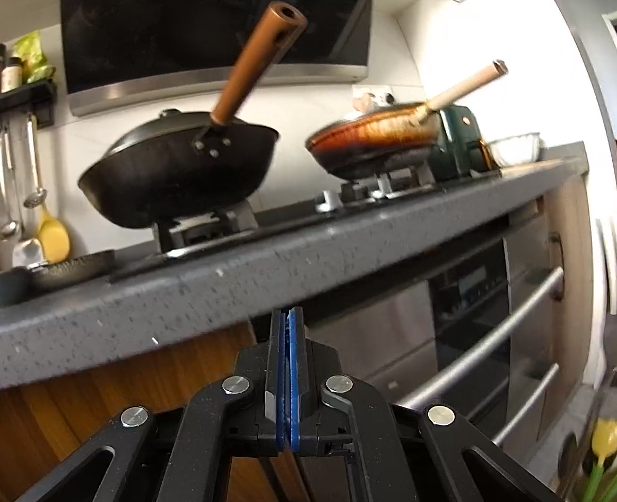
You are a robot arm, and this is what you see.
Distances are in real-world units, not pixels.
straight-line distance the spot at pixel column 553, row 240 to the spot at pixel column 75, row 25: 115.9 cm
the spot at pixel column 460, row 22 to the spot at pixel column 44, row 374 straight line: 138.7 cm
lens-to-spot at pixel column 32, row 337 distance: 16.1 cm
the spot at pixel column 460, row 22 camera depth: 88.1 cm
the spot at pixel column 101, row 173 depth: 37.4 cm
